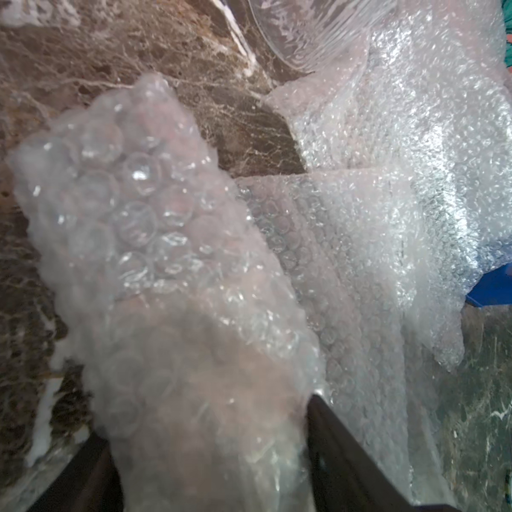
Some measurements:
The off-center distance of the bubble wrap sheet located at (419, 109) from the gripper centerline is 0.188 meters to the right.
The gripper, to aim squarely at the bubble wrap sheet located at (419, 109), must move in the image up.
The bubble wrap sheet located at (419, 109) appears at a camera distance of 0.266 meters.
